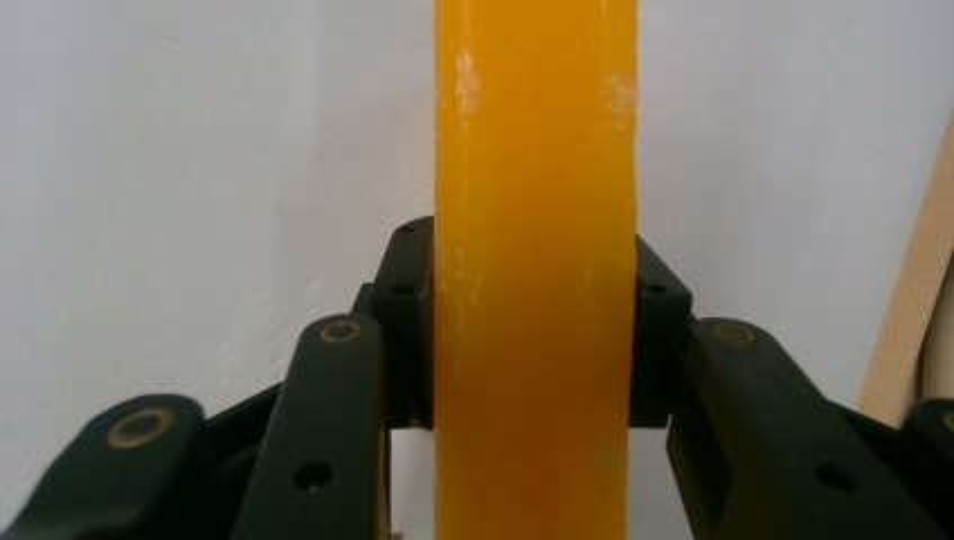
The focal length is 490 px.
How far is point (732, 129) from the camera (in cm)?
13.1
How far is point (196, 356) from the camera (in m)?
0.129
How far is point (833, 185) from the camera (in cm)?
13.3
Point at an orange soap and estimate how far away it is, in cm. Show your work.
Location: (534, 250)
Edge pixels: (435, 270), (633, 270)
Apparent size = 633 - 435 = 198 px
Actual size: about 3.2 cm
Distance from the camera = focal length * actual size / apparent size = 490 * 3.2 / 198 = 7.9 cm
